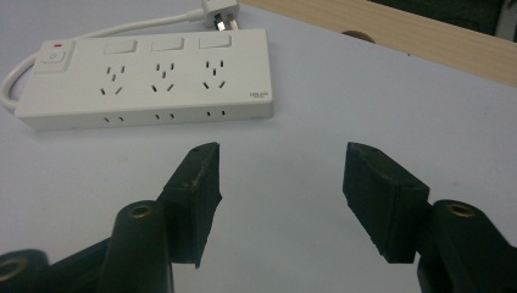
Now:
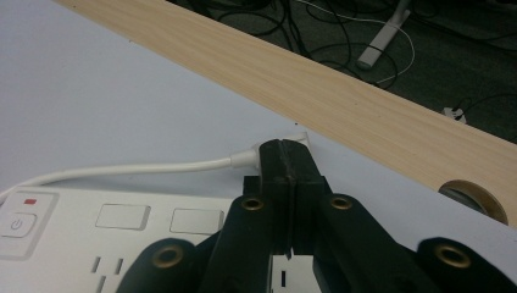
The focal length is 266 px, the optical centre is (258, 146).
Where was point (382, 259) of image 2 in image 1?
on the gripper
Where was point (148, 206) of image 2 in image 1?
[135, 41]
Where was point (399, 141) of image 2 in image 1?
[312, 13]
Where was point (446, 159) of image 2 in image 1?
[344, 21]
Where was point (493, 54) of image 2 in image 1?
out of view
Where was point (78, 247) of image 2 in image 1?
[95, 63]
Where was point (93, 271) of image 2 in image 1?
[107, 73]
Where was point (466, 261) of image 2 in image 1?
on the gripper
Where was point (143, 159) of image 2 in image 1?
[128, 31]
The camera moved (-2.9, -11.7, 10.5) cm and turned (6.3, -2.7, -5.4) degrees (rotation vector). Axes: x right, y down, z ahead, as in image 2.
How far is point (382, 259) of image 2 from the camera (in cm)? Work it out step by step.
Same point in image 1: it moves with the camera, so can't triangulate
Depth by eye ≈ 5.3 cm
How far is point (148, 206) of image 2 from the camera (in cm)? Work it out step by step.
Same point in image 1: (135, 41)
Lens distortion: small
Corrected for the turn = (135, 41) rotated by (-6.3, 2.7, 5.4) degrees = (163, 65)
Disparity in y = 65 − 206 = -141 px
Pixels from centre = 65 − 146 = -81 px
Depth = (focal length × move down − pixels from centre × move ahead) ÷ disparity = (266 × (-11.7) − (-81) × 10.5) ÷ (-141) = (-3112.2 − (-850.5)) ÷ (-141) = -2261.7 ÷ (-141) = 16.0 cm
